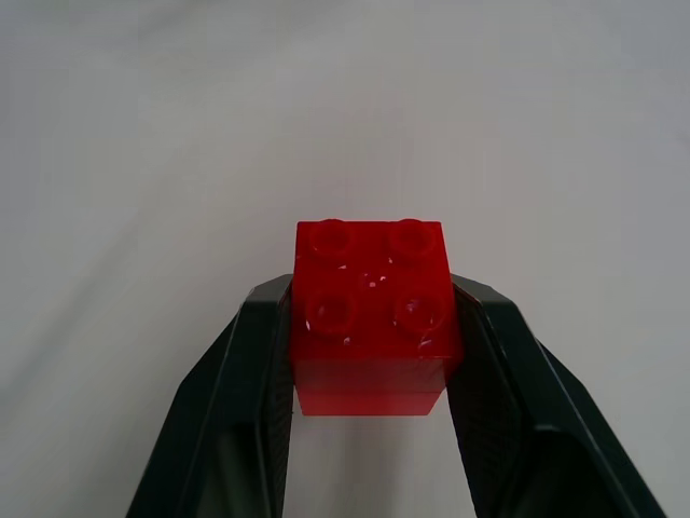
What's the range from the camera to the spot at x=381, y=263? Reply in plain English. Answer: The spot at x=381, y=263 sits about 0.083 m away.
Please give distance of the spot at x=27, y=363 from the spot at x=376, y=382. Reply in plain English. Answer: That's roughly 0.114 m.
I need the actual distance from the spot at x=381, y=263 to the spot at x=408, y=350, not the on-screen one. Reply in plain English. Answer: 0.018 m or so.
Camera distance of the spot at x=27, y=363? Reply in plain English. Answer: Its depth is about 0.131 m.
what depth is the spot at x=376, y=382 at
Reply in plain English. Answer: Roughly 0.084 m from the viewpoint.
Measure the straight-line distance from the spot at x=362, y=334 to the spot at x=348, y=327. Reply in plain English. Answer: The distance is about 0.003 m.
